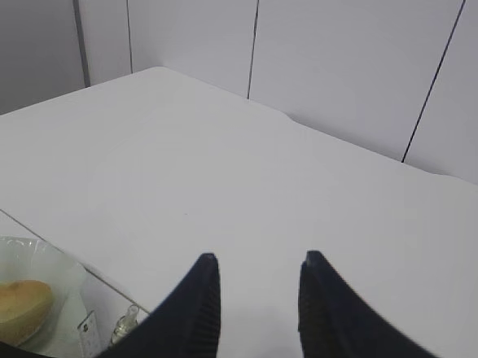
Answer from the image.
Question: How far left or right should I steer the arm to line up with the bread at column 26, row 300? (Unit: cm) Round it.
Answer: left 23 cm

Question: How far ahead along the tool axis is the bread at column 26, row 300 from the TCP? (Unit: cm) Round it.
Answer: 22 cm

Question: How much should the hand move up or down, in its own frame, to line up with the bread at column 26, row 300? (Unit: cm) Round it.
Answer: down 20 cm

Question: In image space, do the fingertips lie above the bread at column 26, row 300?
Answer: yes

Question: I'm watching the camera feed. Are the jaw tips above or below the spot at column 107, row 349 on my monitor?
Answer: above

